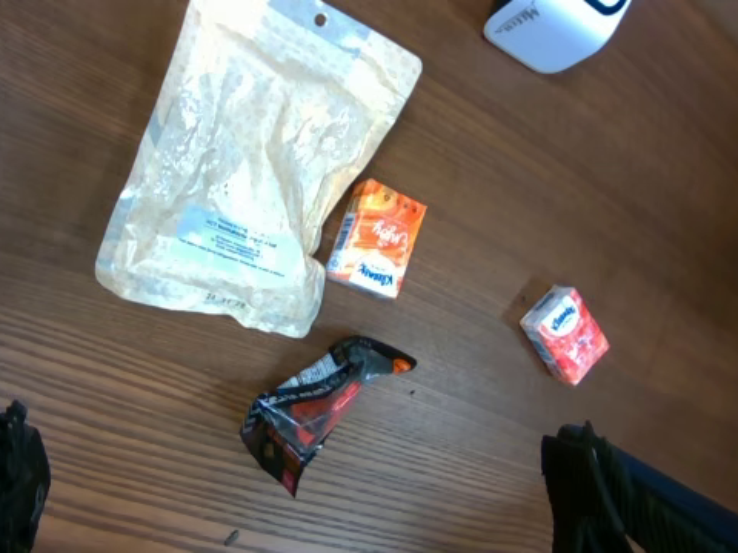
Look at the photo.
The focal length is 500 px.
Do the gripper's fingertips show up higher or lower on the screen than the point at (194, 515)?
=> Higher
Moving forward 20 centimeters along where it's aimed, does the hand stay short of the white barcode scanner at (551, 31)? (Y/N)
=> Y
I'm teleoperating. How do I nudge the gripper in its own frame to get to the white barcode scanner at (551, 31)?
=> Right 0.195 meters, up 0.075 meters, forward 0.363 meters
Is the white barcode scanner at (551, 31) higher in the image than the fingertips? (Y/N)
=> Y
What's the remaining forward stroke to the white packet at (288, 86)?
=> Around 0.275 meters
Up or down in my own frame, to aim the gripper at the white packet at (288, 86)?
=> Up
